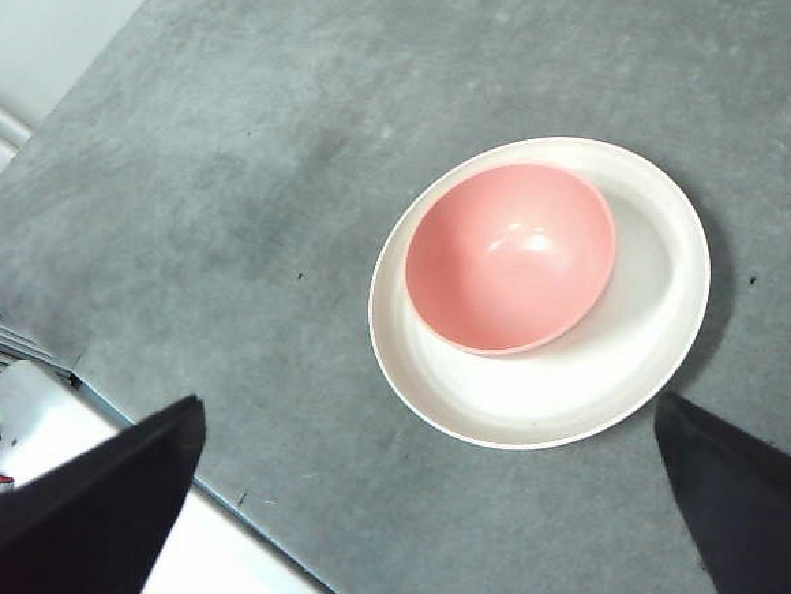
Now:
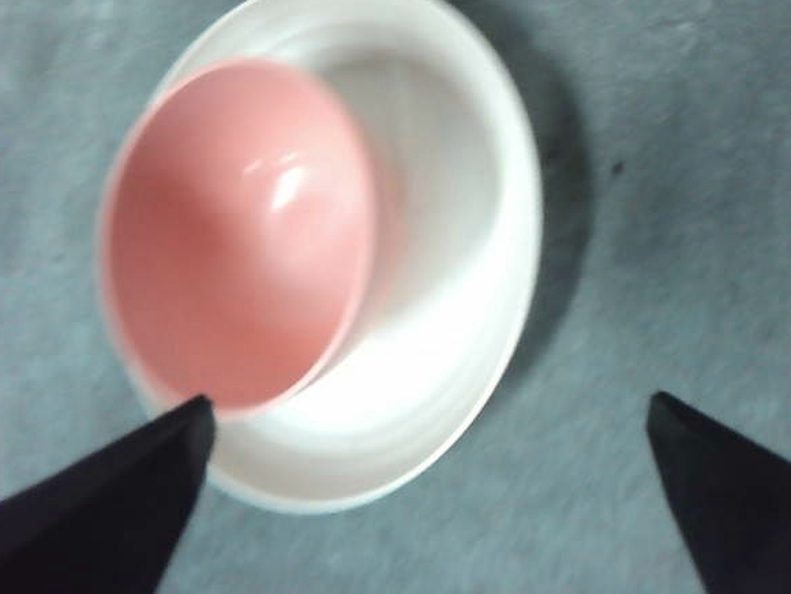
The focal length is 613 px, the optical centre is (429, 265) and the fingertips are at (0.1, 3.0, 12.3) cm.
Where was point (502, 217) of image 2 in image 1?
[673, 292]
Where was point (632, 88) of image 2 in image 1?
[765, 236]
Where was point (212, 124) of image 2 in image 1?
[489, 199]
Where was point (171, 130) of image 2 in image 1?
[463, 195]
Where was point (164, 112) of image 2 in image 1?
[465, 183]
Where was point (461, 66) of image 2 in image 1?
[654, 202]
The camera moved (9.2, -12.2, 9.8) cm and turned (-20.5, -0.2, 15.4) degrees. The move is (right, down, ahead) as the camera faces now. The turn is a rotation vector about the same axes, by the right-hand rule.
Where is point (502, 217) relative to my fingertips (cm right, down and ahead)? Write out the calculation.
In image 1: (673, 292)
Lens distortion: small
Without the rotation = (673, 292) rotated by (20.5, 0.2, -15.4) degrees = (660, -5)
Parallax in y = -5 - 217 = -222 px
Pixels from centre = -5 - 265 = -270 px
Depth = (focal length * move down - pixels from centre * move ahead) / parallax = (613 * (-12.2) - (-270) * 9.8) / (-222) = (-7478.6 - (-2646)) / (-222) = -4832.6 / (-222) = 21.8 cm
Right of the camera = (x - centre x) * depth / focal length = (502 - 429) * 21.8 / 613 = 2.6 cm
Down from the camera = (y - centre y) * depth / focal length = (217 - 265) * 21.8 / 613 = -1.7 cm
From the fingertips = (right, down, depth) - fingertips = (2.6, -1.7, 21.8) - (0.1, 3.0, 12.3) = (2.5, -4.7, 9.5) cm
Between the fingers? no
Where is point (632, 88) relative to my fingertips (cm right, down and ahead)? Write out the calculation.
In image 1: (765, 236)
Lens distortion: small
Without the rotation = (765, 236) rotated by (20.5, 0.2, -15.4) degrees = (753, -100)
Parallax in y = -100 - 88 = -188 px
Pixels from centre = -100 - 265 = -365 px
Depth = (focal length * move down - pixels from centre * move ahead) / parallax = (613 * (-12.2) - (-365) * 9.8) / (-188) = (-7478.6 - (-3577)) / (-188) = -3901.6 / (-188) = 20.8 cm
Right of the camera = (x - centre x) * depth / focal length = (632 - 429) * 20.8 / 613 = 6.9 cm
Down from the camera = (y - centre y) * depth / focal length = (88 - 265) * 20.8 / 613 = -6.0 cm
From the fingertips = (right, down, depth) - fingertips = (6.9, -6.0, 20.8) - (0.1, 3.0, 12.3) = (6.8, -9.0, 8.5) cm
Between the fingers? no
